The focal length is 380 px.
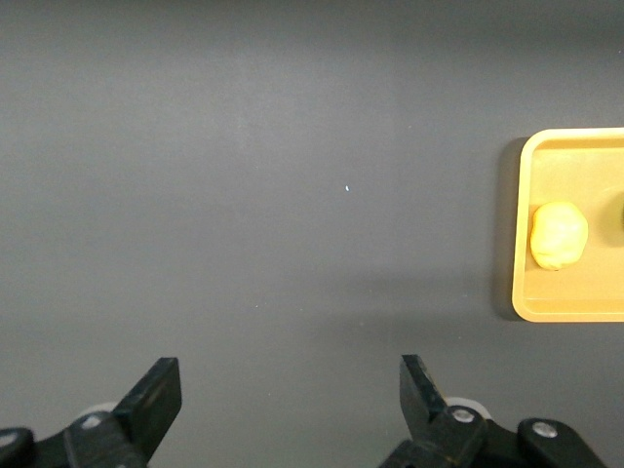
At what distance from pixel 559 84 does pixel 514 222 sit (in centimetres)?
19.4

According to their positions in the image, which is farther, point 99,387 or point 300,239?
point 99,387

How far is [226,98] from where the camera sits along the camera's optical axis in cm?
52.9

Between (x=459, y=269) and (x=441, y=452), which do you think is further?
(x=459, y=269)

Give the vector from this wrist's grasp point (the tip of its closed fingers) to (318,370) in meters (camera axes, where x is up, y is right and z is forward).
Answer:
(-0.143, 0.015, 0.419)

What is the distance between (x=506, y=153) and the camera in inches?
20.61

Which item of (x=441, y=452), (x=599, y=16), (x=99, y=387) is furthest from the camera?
(x=99, y=387)

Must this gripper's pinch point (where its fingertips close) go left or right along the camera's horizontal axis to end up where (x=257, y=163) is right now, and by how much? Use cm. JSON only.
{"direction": "left", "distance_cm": 7.1}

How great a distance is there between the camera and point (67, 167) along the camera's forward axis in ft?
1.816

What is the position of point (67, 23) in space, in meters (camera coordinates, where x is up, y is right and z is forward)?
(0.300, -0.346, 0.524)

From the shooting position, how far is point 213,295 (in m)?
0.573

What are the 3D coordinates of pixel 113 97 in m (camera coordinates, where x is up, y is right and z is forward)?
(0.201, -0.288, 0.536)

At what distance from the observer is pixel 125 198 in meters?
0.557

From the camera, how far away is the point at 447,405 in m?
0.117

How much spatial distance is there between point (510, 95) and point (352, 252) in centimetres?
30.6

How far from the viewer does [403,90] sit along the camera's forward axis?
0.517 m

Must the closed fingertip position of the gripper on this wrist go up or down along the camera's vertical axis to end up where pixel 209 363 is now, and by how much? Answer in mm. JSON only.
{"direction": "down", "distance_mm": 134}

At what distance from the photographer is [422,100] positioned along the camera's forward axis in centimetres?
51.8

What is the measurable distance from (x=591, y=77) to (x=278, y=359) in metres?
0.594

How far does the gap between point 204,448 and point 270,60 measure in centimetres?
60.7

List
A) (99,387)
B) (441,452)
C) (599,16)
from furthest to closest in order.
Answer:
(99,387) > (599,16) > (441,452)

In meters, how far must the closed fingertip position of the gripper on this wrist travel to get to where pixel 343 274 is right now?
0.398

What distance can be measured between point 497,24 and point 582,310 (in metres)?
0.410

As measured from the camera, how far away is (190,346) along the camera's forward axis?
0.587 metres

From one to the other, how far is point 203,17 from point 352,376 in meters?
0.564

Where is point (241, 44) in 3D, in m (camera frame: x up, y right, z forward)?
(0.267, -0.102, 0.518)
